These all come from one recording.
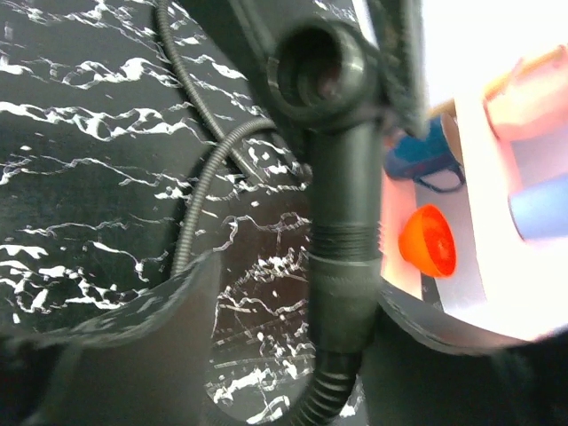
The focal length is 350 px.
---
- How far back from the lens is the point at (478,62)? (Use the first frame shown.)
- 59.1cm
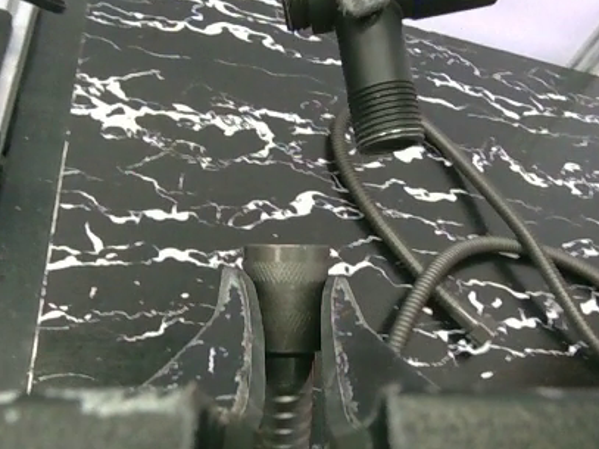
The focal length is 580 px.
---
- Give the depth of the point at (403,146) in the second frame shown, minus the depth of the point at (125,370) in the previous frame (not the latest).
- 12.1cm
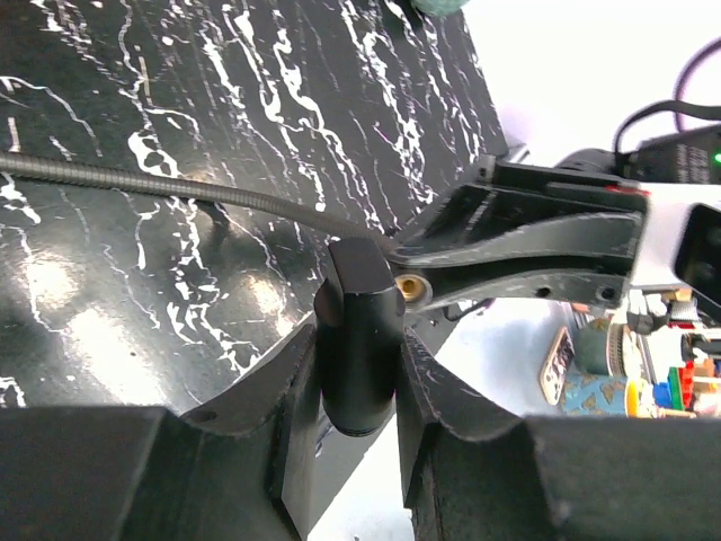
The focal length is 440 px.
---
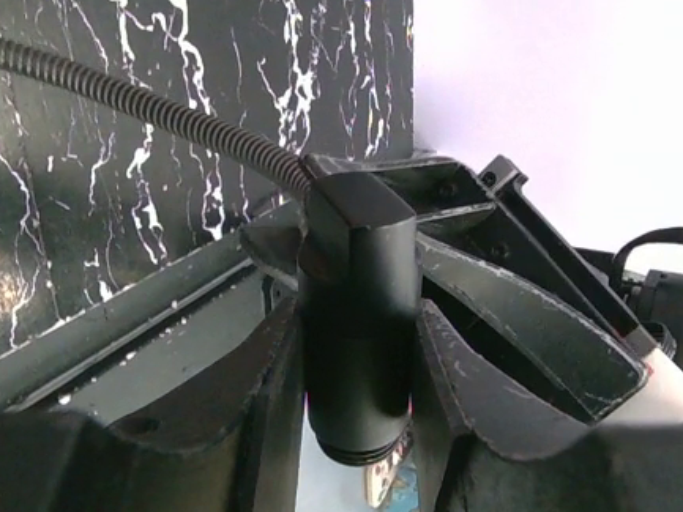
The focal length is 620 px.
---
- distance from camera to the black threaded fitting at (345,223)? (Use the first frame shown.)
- 8.8cm
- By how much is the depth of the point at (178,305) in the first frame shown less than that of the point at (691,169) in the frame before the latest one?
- 16.9cm
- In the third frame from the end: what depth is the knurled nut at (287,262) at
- 14.6cm
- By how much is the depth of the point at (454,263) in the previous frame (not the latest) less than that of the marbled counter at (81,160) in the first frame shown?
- 5.5cm
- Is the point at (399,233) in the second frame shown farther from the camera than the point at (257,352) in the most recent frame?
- yes
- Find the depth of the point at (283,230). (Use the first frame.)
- 41.6cm
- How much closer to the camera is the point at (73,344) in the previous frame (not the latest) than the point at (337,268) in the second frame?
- 13.3cm
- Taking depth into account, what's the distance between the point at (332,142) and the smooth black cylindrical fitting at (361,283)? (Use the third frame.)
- 37.8cm
